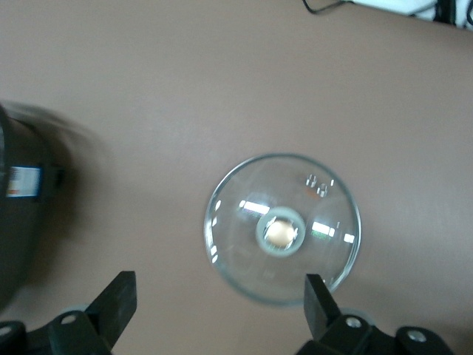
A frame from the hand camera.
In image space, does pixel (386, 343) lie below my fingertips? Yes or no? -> Yes
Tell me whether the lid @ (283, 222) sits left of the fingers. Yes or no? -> No
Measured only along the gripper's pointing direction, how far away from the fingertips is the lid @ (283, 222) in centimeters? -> 25.7 cm
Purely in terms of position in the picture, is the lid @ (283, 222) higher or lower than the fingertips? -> Higher
